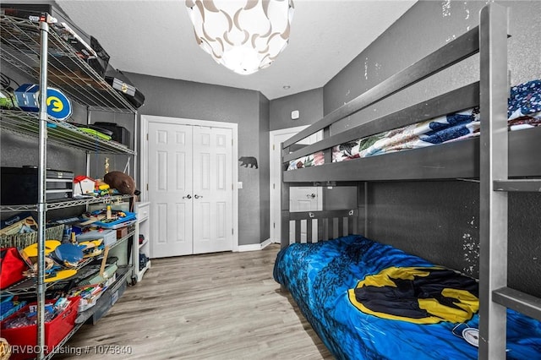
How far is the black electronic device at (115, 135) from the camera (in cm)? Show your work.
Endpoints: (93, 123), (130, 140)
Actual size ≈ 38.9 cm
Size in the image = √((130 - 93)² + (140 - 123)²) = 41 px
Focal length ≈ 220 px
Depth = focal length × actual size / size in the image = 220 × 38.9 / 41 = 208.7 cm
